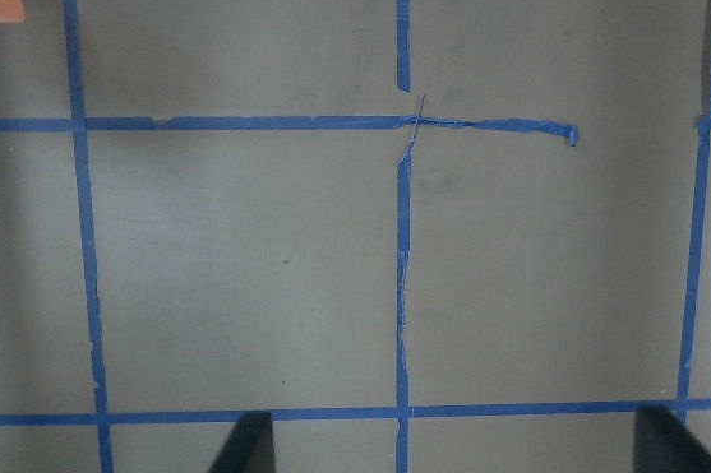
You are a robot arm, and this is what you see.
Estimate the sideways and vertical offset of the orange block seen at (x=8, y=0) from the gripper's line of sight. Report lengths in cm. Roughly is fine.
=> I'd say 27 centimetres left and 17 centimetres up.
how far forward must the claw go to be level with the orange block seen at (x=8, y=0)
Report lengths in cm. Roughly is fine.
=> About 23 centimetres, forward only.
